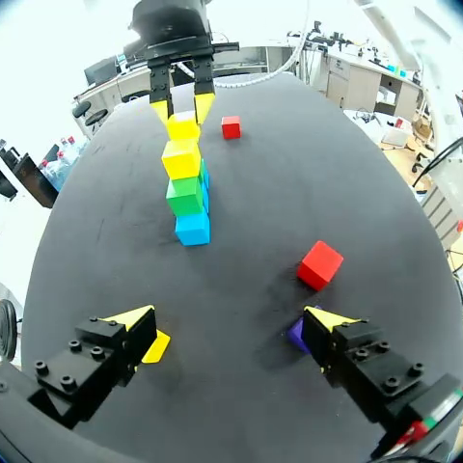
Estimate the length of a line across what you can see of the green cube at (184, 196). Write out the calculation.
Real span ≈ 3.5 cm
Edge pixels: (181, 179), (187, 214)
Span in pixels = √((187 - 181)² + (214 - 179)²) = 36 px
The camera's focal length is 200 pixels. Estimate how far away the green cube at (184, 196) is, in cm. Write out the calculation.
Distance = focal length · real span / span in pixels = 200 · 3.5 / 36 = 19.4 cm
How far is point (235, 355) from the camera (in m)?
0.159
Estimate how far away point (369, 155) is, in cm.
27.6
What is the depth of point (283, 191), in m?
0.250
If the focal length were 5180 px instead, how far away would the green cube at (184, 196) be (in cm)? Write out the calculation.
Distance = focal length · real span / span in pixels = 5180 · 3.5 / 36 = 503.6 cm
